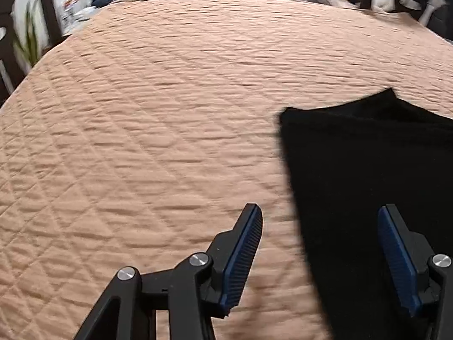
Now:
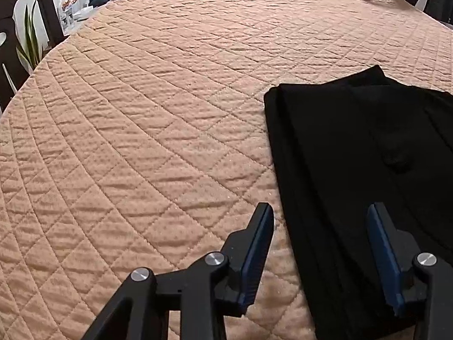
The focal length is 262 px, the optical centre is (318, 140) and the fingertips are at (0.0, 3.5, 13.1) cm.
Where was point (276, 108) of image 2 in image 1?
[289, 132]
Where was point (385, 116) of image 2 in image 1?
[402, 145]
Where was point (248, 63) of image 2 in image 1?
[256, 79]
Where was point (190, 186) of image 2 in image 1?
[197, 216]
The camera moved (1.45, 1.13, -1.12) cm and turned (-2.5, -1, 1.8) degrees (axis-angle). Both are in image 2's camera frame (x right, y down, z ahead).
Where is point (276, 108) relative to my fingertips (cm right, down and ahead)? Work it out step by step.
Match in image 1: (289, 132)
Lens distortion: small
Without the rotation = (289, 132) rotated by (2.5, 1, -1.8) degrees = (293, 121)
Shift in x = 293 - 276 = 17 px
Pixels from centre = 293 - 318 = -25 px
Depth = (focal length × move right - pixels from centre × move ahead) / shift = (262 × 1.45 - (-25) × (-1.12)) / 17 = (379.9 - 28) / 17 = 351.9 / 17 = 20.7 cm
Right of the camera = (x - centre x) × depth / focal length = (276 - 318) × 20.7 / 262 = -3.3 cm
Down from the camera = (y - centre y) × depth / focal length = (108 - 140) × 20.7 / 262 = -2.5 cm
Offset = (right, down, depth) - fingertips = (-3.3, -2.5, 20.7) - (0.0, 3.5, 13.1) = (-3.3, -6.0, 7.6) cm
Would closing now pinch that exact spot? no
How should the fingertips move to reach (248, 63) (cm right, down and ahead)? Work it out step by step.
Match in image 1: (256, 79)
Lens distortion: too large to triangulate
Depth by eye ≈ 27.4 cm
Right of the camera ≈ -7.7 cm
Down from the camera ≈ -8.5 cm
Offset = (right, down, depth) - fingertips = (-7.7, -8.5, 27.4) - (0.0, 3.5, 13.1) = (-7.7, -12.0, 14.3) cm
Would closing now pinch that exact spot? no
